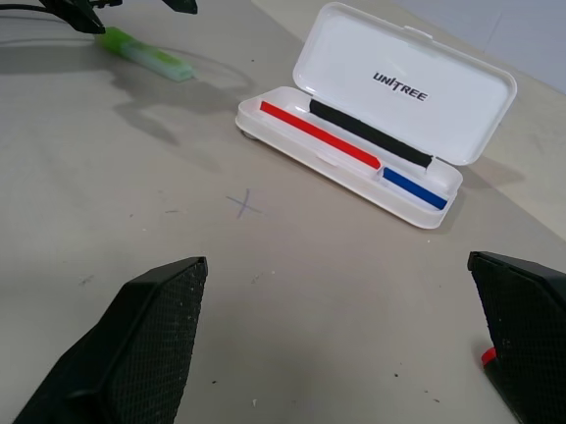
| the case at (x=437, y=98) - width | 18.2 cm. |
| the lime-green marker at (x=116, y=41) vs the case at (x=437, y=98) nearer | The case. |
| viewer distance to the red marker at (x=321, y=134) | 33.2 cm. |
